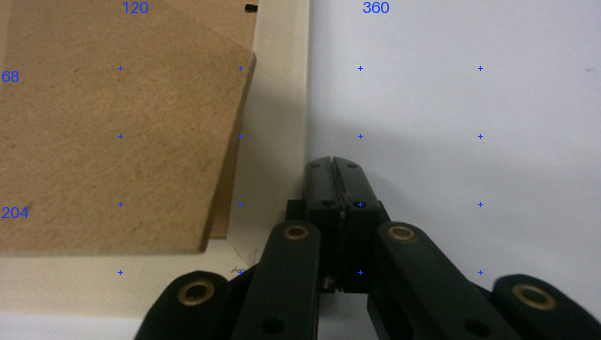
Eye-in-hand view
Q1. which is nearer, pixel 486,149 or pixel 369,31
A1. Pixel 486,149.

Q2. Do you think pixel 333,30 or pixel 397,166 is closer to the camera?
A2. Pixel 397,166.

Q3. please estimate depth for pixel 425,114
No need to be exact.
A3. 13 cm.

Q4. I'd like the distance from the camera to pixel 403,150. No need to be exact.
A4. 12 cm.

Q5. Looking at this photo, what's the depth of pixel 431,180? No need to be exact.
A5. 11 cm.

